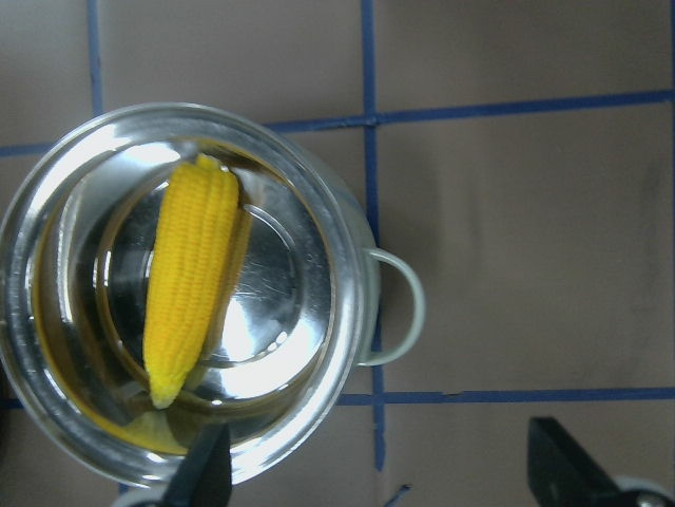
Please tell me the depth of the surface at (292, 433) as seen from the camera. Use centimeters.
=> About 29 centimeters.
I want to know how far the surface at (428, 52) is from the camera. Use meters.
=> It's roughly 0.39 meters from the lens.
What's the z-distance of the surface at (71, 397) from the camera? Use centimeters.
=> About 31 centimeters from the camera.
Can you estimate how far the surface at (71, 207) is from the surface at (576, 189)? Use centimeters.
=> Around 37 centimeters.
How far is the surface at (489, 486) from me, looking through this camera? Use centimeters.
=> It's roughly 41 centimeters from the lens.
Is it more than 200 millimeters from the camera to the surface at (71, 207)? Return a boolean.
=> True
